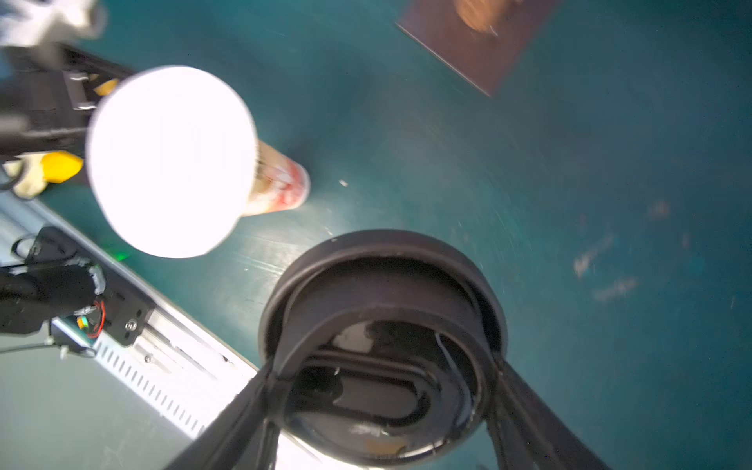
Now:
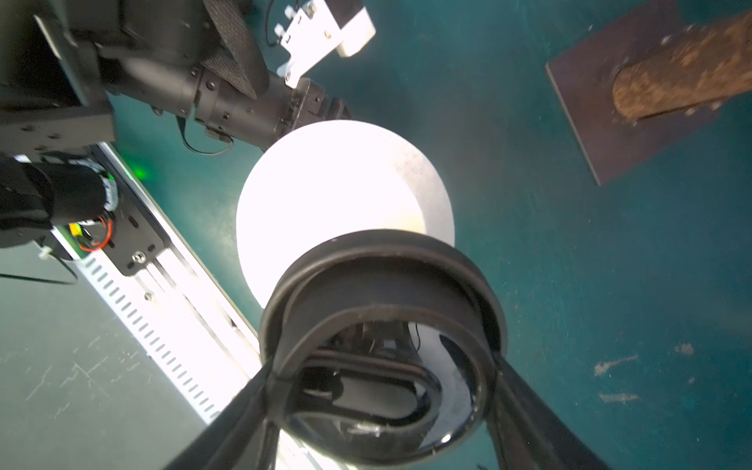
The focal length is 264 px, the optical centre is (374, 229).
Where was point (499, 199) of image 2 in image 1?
[407, 148]
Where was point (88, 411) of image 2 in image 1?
out of view
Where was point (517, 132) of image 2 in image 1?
[398, 87]
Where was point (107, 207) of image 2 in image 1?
[96, 291]
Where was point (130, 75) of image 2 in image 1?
moved
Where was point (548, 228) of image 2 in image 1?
[463, 154]
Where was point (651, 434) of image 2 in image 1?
[674, 316]
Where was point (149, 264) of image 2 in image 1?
[143, 330]
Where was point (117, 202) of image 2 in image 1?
[104, 285]
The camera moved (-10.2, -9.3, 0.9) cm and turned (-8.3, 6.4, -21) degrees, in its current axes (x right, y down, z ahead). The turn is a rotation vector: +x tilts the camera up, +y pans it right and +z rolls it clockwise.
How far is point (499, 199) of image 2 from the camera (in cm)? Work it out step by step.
Match in image 1: (407, 148)
Lens distortion: small
Corrected for the turn = (407, 148) rotated by (8.3, -6.4, 21) degrees = (414, 119)
Shift in x = 414 − 499 = -85 px
Pixels from centre = 414 − 374 = 40 px
Depth = (focal length × move right − pixels from centre × move ahead) / shift = (264 × (-10.2) − 40 × 0.9) / (-85) = (-2692.8 − 36) / (-85) = -2728.8 / (-85) = 32.1 cm
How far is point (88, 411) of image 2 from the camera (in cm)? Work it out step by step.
Match in image 1: out of view, so can't triangulate
Depth by eye ≈ 35.9 cm
